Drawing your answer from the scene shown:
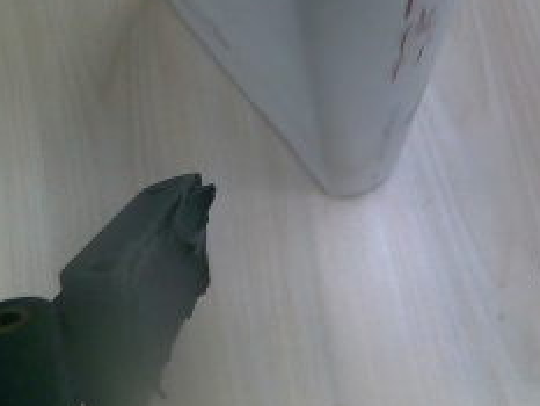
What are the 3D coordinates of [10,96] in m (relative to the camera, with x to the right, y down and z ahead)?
(-0.124, -0.052, 0.258)

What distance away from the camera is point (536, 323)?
8.73 inches

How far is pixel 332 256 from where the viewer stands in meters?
0.234

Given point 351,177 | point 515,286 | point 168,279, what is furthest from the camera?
point 515,286

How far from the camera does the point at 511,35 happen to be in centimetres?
25.1

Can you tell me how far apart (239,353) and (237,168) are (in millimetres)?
84

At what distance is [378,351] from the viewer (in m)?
0.224

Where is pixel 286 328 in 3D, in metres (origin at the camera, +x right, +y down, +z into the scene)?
(0.008, 0.055, 0.228)

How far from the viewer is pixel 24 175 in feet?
0.818

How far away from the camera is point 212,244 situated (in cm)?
23.8

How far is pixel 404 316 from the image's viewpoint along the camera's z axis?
0.226 m

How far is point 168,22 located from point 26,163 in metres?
0.097

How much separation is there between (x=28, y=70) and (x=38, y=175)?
0.177 feet

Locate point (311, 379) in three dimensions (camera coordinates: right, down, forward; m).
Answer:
(0.019, 0.077, 0.223)

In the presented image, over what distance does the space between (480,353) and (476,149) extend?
9.7 centimetres

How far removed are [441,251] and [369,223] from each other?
3.6 cm

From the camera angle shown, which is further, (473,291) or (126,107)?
(126,107)

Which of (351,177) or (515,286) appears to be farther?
(515,286)

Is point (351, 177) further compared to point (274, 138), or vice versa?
point (274, 138)

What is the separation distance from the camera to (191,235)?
90 millimetres

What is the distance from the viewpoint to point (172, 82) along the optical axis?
0.255m

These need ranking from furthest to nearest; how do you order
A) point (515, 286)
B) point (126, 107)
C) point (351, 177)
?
1. point (126, 107)
2. point (515, 286)
3. point (351, 177)

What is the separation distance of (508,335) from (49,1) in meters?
0.279
